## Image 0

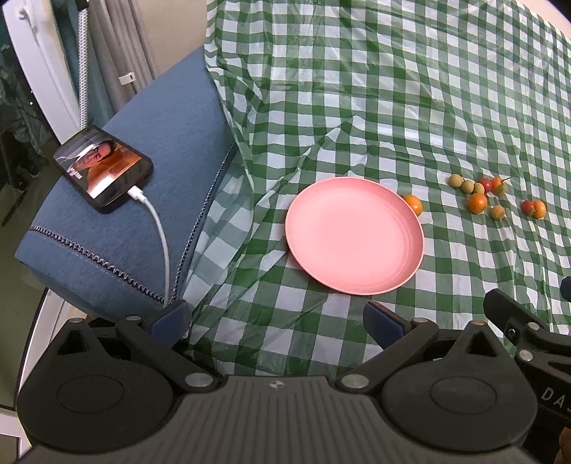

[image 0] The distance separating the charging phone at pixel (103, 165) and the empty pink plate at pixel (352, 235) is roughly 33.3 cm.
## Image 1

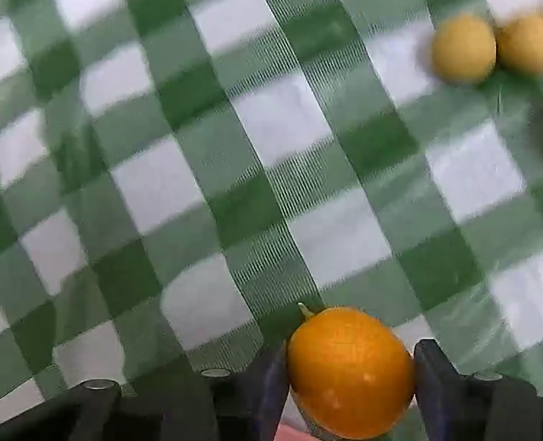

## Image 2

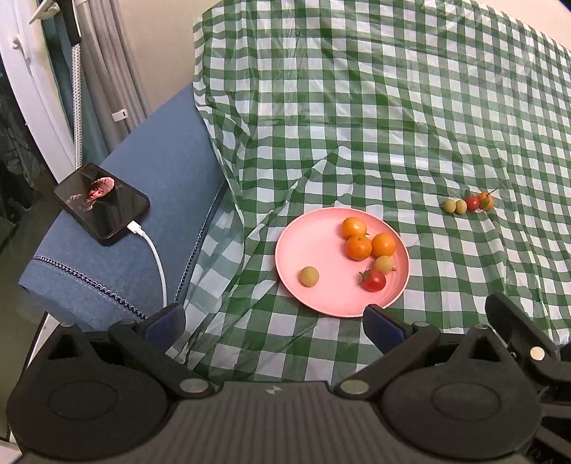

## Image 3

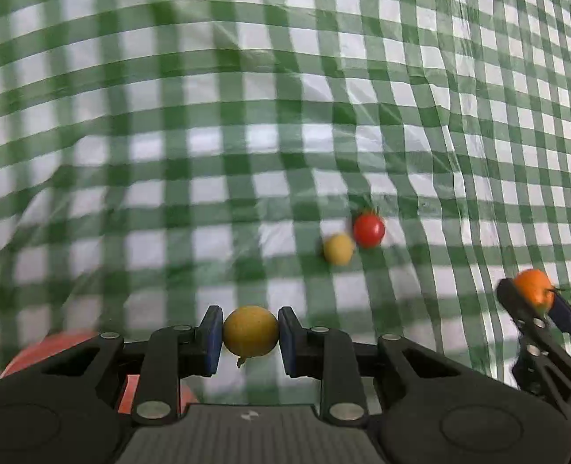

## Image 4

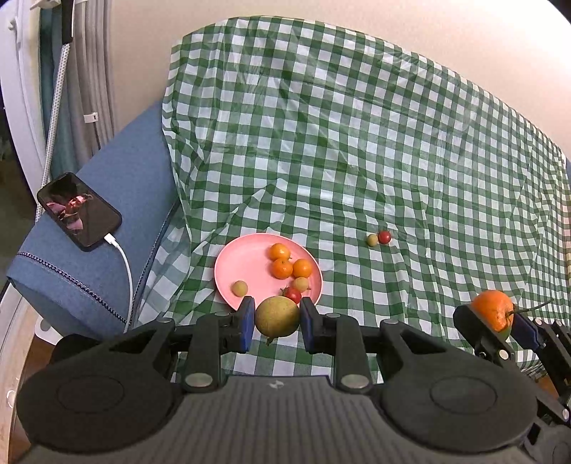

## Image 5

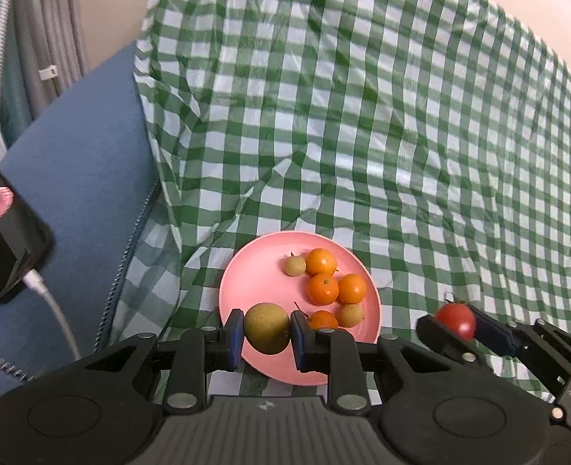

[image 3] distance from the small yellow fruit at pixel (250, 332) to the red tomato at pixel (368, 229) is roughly 21.2 cm
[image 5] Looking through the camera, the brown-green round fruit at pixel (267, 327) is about 12.1 cm away.
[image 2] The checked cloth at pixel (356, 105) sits 56.9 cm from the camera.
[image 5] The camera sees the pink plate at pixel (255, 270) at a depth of 35.4 cm.
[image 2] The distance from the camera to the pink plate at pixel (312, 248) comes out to 41.6 cm.
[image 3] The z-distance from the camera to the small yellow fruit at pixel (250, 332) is 12.2 cm.
